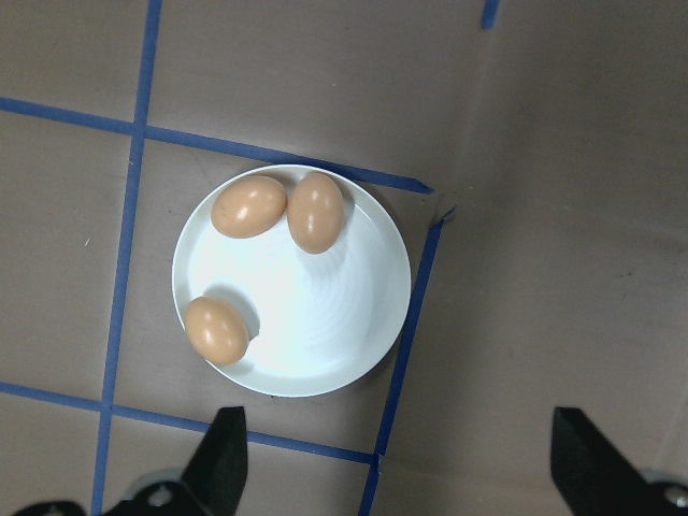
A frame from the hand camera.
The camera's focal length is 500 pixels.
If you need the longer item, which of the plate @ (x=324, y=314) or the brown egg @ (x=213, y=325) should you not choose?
The brown egg.
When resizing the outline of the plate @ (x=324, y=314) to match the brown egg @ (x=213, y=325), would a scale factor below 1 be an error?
No.
